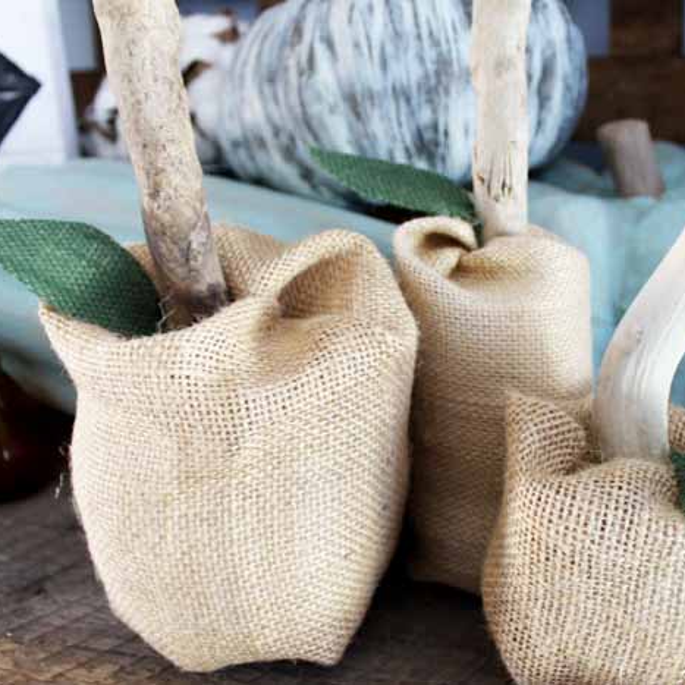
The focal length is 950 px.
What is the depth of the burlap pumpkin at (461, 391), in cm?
50.9
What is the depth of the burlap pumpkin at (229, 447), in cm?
44.2
